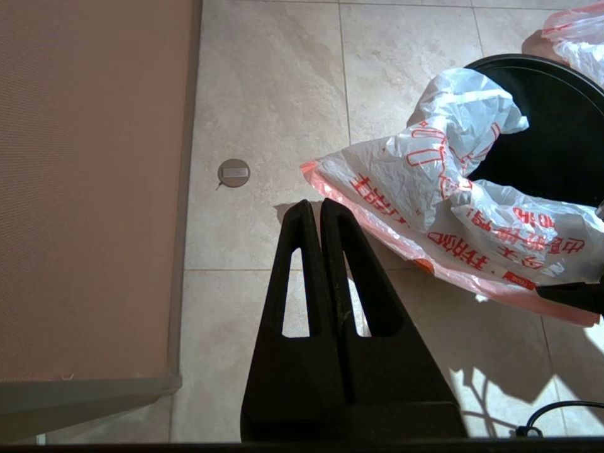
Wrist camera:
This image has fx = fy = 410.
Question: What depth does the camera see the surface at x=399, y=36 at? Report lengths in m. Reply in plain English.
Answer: The surface at x=399, y=36 sits 0.947 meters from the camera.

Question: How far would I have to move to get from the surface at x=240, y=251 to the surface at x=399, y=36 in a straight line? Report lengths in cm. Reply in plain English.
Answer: The distance of the surface at x=240, y=251 from the surface at x=399, y=36 is about 62.6 centimeters.

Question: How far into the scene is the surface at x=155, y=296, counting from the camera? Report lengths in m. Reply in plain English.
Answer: The surface at x=155, y=296 lies at roughly 0.516 meters from the camera.

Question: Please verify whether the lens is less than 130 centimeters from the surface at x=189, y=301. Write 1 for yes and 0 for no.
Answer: 1

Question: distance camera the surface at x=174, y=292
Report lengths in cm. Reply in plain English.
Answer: From the lens, the surface at x=174, y=292 is about 61.2 centimeters away.

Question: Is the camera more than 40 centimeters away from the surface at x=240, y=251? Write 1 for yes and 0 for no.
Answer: 1

